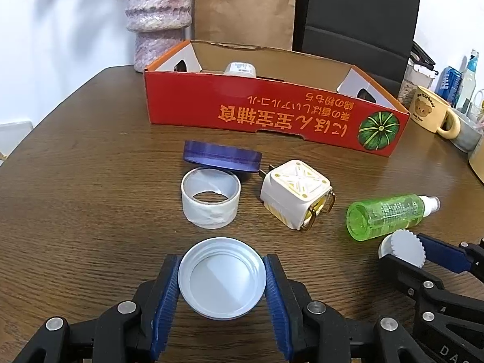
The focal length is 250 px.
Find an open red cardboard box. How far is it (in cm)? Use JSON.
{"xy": [263, 116], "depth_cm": 26.8}
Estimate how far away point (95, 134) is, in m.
0.273
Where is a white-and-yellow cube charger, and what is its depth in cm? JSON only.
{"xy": [296, 193], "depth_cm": 17.1}
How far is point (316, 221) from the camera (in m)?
0.195
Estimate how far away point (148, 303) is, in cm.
7.5
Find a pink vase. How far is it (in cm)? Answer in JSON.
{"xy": [158, 7], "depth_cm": 33.5}
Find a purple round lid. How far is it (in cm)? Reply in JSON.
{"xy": [222, 155], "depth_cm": 18.8}
